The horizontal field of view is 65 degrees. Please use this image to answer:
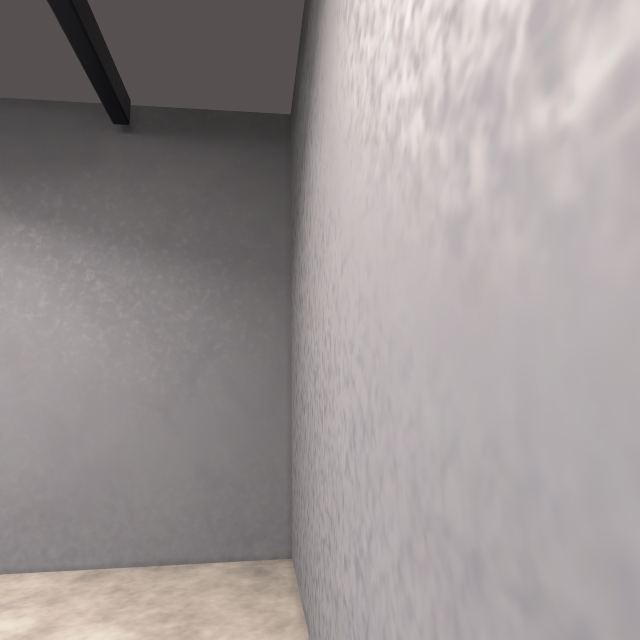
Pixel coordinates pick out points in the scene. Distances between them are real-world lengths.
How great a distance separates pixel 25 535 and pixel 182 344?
1.537 metres

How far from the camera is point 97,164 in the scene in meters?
3.559

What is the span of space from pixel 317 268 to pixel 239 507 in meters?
2.039

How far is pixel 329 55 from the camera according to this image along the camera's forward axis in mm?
1737

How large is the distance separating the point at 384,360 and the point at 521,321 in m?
0.509

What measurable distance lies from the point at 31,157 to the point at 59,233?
23.17 inches

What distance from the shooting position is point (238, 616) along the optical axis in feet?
8.208

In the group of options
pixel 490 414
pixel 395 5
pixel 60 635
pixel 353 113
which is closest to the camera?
pixel 490 414

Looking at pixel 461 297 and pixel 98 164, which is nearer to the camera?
pixel 461 297

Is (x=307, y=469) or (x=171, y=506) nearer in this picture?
(x=307, y=469)

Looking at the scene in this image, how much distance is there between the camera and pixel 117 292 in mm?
3452

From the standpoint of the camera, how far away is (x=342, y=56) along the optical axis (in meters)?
1.468

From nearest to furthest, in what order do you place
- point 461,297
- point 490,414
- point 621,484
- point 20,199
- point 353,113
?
point 621,484, point 490,414, point 461,297, point 353,113, point 20,199

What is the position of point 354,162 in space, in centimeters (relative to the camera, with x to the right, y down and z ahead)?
(8.8, -40.3, 127.7)

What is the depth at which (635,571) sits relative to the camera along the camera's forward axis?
0.325 m

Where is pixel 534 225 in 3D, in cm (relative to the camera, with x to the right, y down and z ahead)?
(19.1, -8.4, 44.5)

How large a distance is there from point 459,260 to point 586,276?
24.1 centimetres

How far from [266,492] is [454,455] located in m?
2.992

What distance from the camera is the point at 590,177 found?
37.1 cm

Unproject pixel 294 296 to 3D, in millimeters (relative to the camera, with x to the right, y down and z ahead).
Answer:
(-168, -155, 3295)

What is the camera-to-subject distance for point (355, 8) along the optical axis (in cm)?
127.5

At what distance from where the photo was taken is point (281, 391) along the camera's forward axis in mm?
3497

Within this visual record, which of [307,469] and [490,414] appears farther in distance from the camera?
[307,469]
